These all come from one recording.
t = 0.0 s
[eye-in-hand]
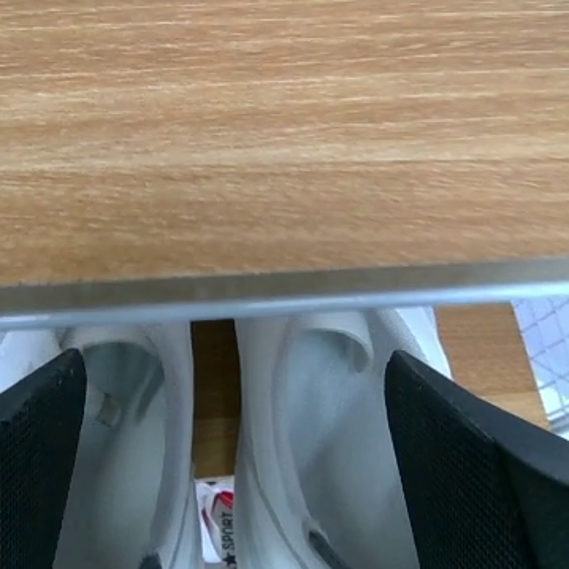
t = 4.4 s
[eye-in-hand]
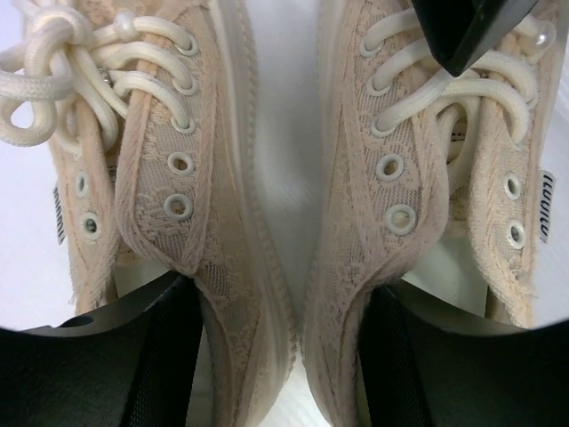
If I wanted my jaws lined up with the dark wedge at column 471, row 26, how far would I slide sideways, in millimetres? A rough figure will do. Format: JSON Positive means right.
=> {"right_mm": 42}
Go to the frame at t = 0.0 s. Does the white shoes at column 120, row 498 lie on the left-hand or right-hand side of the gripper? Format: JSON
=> {"estimate": "left"}
